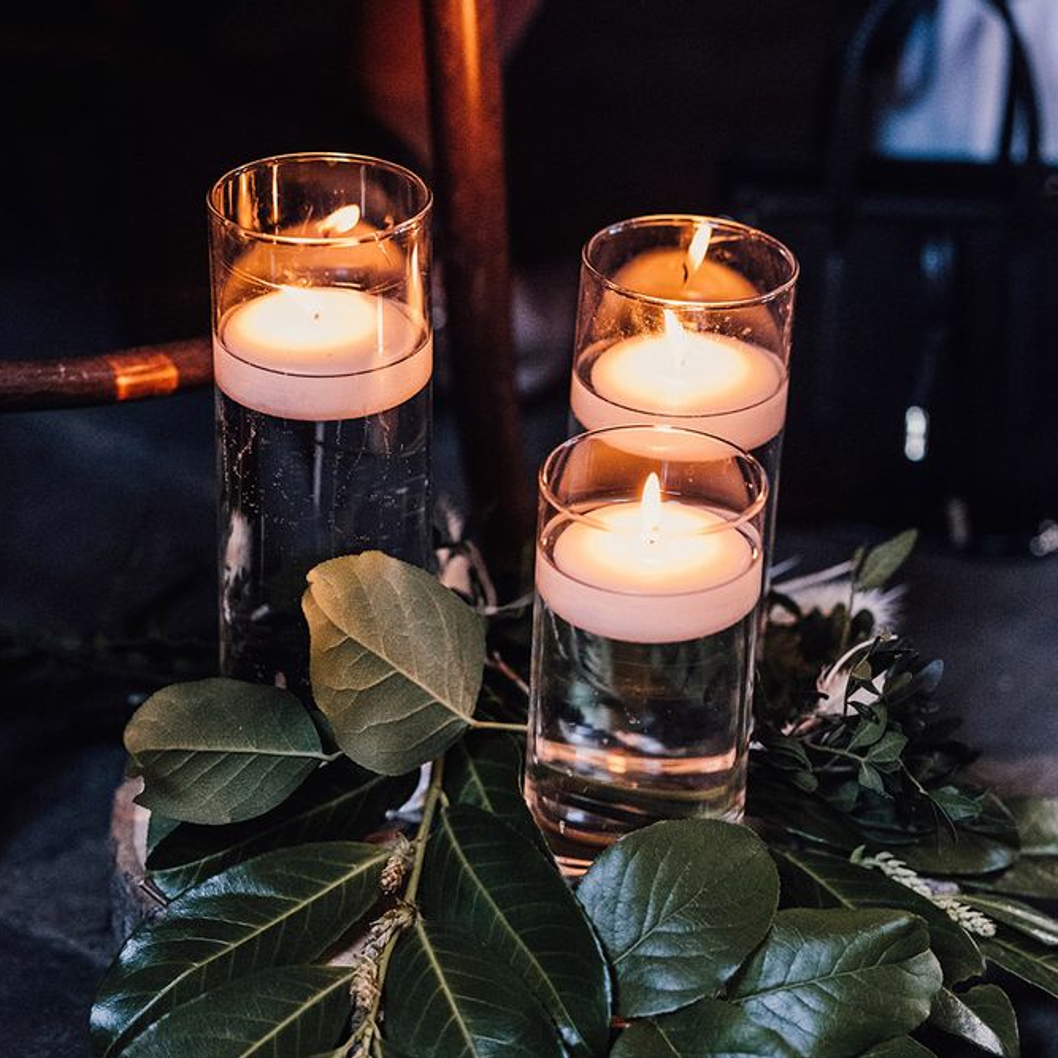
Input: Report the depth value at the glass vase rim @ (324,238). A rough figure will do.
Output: Around 100 centimeters.
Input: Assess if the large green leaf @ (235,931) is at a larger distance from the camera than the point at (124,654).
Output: No.
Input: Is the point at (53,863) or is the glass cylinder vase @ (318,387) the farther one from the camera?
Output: The point at (53,863).
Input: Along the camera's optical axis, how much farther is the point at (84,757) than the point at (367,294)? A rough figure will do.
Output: Around 25 centimeters.
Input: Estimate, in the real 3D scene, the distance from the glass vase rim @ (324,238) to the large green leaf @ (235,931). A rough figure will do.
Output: Around 25 centimeters.
